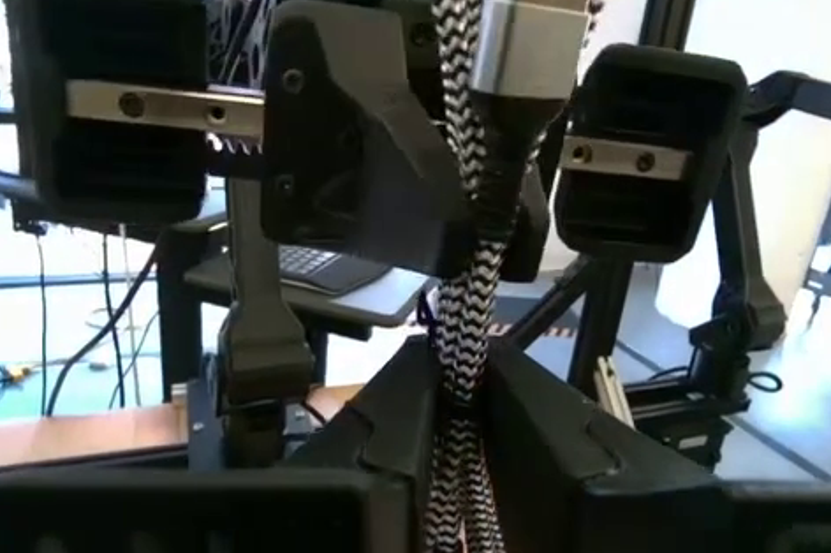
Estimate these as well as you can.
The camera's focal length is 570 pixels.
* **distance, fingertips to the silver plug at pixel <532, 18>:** 6.2 cm
